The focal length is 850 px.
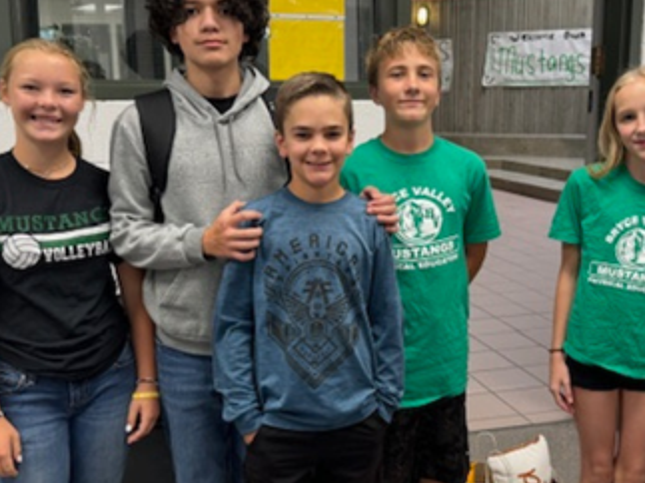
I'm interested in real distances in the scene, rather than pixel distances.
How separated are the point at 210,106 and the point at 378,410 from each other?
0.68 meters

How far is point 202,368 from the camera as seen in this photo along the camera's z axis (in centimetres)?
173

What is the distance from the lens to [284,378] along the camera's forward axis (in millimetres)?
1591

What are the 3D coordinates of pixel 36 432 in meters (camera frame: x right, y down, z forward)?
(-0.55, 0.37, 1.66)

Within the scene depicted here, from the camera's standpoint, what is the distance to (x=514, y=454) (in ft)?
7.28

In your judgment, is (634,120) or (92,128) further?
(92,128)

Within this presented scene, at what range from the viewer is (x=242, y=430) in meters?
1.62

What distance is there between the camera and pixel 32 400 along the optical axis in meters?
1.66

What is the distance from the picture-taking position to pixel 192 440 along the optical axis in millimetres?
1769

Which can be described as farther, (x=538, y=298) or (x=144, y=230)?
(x=538, y=298)

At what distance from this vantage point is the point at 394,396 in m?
1.67

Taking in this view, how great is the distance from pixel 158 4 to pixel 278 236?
19.8 inches

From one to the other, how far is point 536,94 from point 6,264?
984 centimetres

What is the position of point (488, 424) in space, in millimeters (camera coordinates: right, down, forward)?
(672, 741, 3370)

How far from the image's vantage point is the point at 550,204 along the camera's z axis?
8773mm

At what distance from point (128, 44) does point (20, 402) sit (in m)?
1.40

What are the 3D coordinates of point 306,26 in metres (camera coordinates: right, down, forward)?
(-0.05, -0.69, 2.80)

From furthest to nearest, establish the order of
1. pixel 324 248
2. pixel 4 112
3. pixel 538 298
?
pixel 538 298 > pixel 4 112 > pixel 324 248

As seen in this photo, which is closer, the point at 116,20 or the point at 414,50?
the point at 414,50

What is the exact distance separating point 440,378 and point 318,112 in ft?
2.19

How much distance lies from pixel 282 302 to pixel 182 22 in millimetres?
569

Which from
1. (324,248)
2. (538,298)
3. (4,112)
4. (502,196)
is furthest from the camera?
(502,196)

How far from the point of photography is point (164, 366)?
1753 millimetres
